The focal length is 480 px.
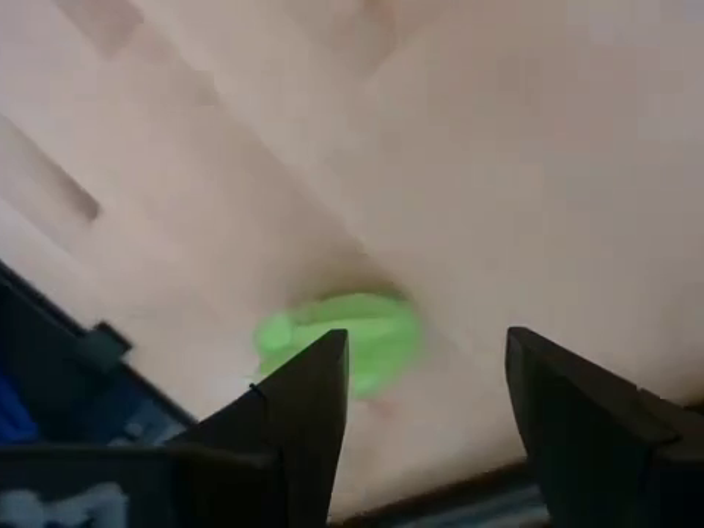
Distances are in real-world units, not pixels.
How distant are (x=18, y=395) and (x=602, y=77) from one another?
1.347 ft

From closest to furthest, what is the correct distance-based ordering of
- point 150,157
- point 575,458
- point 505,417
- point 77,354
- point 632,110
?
1. point 575,458
2. point 632,110
3. point 150,157
4. point 505,417
5. point 77,354

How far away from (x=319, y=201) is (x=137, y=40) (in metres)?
0.10

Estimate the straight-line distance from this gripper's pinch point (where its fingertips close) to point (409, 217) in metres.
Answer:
0.11

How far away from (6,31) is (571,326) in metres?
0.28

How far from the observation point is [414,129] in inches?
7.36

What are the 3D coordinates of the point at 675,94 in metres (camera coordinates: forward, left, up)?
(0.157, -0.112, 0.059)

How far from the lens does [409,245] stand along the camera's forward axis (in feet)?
0.70

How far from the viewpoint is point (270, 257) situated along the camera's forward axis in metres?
0.24

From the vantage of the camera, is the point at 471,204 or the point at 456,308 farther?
the point at 456,308

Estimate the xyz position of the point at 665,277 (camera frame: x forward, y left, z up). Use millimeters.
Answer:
(191, -132, -6)

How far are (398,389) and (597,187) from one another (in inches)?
5.82

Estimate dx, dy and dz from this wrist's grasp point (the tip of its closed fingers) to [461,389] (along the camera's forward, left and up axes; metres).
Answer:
(0.143, -0.042, -0.048)

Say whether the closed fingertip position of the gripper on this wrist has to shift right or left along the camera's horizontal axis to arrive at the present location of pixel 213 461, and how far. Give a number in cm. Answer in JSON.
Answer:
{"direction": "left", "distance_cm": 3.0}

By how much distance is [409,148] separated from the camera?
0.19m

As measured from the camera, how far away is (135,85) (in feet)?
0.69

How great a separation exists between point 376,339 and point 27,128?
195 millimetres

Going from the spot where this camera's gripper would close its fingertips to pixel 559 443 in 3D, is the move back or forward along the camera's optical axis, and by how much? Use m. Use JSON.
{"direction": "back", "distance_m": 0.031}

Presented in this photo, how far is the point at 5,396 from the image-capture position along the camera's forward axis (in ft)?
1.14

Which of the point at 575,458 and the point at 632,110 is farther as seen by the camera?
the point at 632,110

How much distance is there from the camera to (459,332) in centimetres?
23.2

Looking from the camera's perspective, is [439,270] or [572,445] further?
[439,270]

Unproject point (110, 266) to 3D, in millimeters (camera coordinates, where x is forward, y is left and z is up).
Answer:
(271, 133, -1)

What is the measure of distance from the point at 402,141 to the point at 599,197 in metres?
0.08

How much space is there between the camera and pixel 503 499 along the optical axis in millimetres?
279

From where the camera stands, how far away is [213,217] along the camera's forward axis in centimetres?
23.5

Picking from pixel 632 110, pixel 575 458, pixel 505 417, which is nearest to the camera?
pixel 575 458
